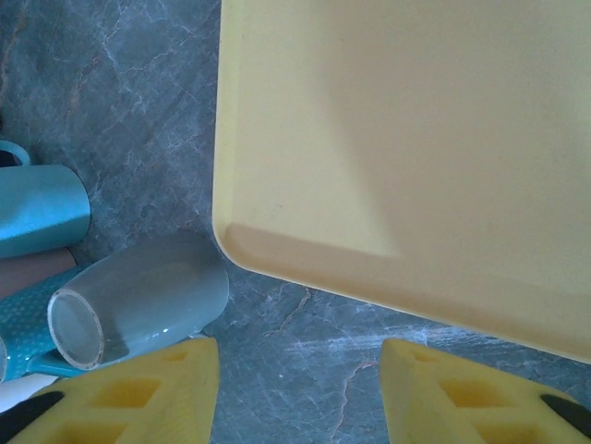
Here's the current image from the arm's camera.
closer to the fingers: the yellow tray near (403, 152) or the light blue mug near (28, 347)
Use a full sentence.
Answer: Of the yellow tray and the light blue mug near (28, 347), the one the claw is nearest to is the yellow tray.
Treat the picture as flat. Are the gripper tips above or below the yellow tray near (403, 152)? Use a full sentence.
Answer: The gripper tips appear below the yellow tray near (403, 152) in the picture.
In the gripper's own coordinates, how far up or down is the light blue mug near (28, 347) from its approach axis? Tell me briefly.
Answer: Go 128 mm down.
